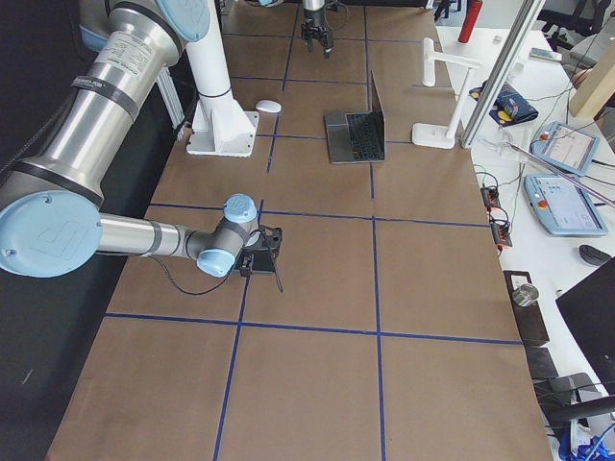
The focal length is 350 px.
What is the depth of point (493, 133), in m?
1.655
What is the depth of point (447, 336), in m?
1.003
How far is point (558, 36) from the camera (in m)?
3.342
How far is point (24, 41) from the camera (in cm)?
75.7
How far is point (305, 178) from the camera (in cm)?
134.7
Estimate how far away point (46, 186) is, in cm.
45.2
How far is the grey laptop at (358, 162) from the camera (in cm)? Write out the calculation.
Endpoints: (332, 163), (384, 160)
Real size ~ 20.5 cm
Size in the image = sqrt((384 - 332)**2 + (163 - 160)**2) = 52 px
Distance from the camera = focal length * real size / size in the image = 350 * 20.5 / 52 = 138.0 cm
